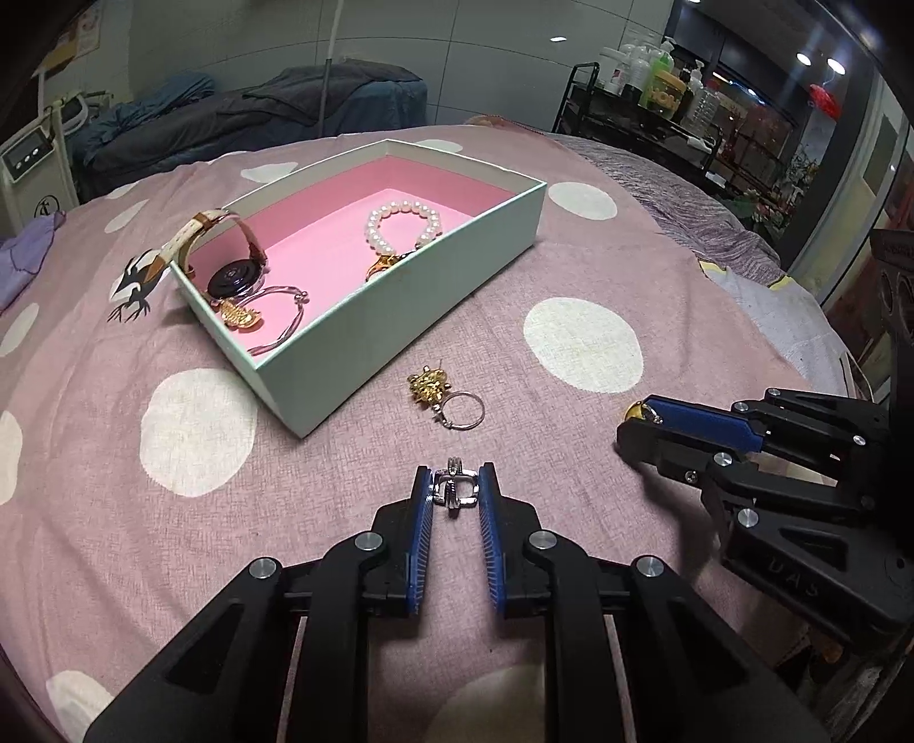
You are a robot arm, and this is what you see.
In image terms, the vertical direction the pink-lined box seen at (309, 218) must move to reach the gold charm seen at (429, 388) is down.
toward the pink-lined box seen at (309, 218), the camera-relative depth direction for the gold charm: farther
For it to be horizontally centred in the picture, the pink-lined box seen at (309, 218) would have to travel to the right.
